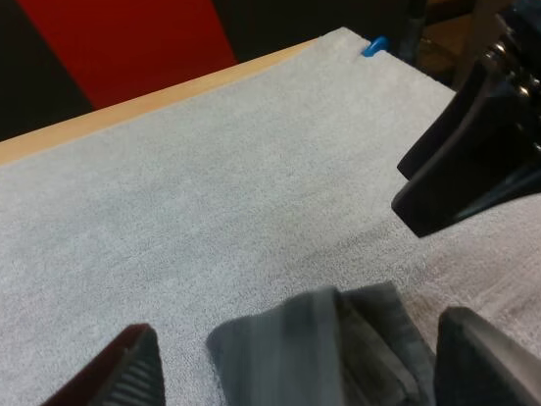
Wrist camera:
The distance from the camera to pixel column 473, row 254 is 50 centimetres.
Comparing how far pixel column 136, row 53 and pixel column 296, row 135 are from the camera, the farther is pixel column 136, row 53.
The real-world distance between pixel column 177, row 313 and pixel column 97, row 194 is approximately 15 centimetres.
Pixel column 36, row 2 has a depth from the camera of 80 centimetres.
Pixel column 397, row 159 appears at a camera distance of 58 centimetres.
